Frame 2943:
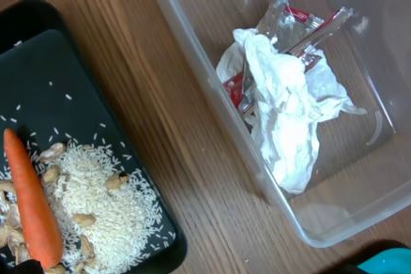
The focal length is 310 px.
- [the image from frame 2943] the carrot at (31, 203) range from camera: 11 inches
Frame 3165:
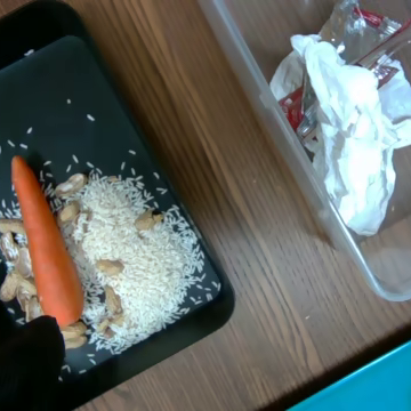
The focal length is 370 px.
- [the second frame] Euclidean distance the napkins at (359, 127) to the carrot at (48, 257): 10 inches
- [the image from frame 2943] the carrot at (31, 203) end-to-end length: 5 inches
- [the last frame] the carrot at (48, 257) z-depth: 11 inches
